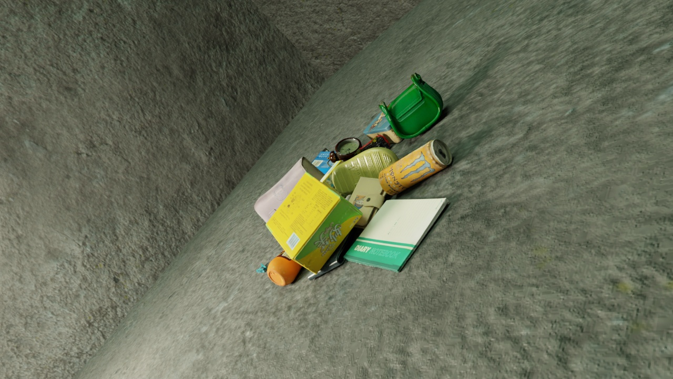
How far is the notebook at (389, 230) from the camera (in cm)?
86.6
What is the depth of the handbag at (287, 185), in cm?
128.8
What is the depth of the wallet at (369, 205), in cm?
101.0
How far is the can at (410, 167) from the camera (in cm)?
94.2
